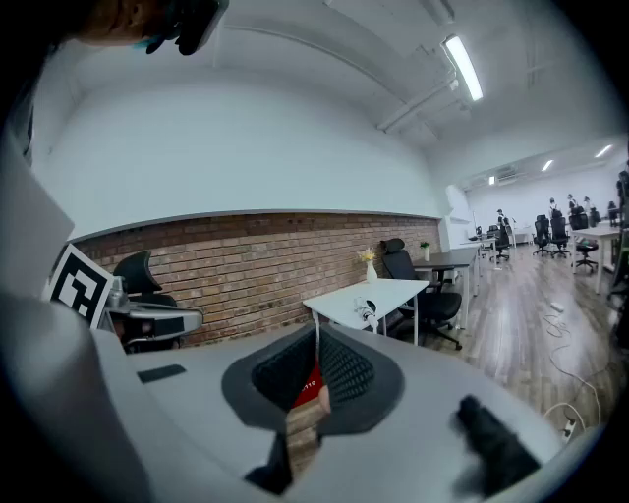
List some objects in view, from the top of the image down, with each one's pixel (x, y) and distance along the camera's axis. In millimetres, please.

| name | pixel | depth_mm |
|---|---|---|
| white vase | [371, 275] | 1280 |
| white table | [387, 295] | 910 |
| black office chair | [435, 308] | 1021 |

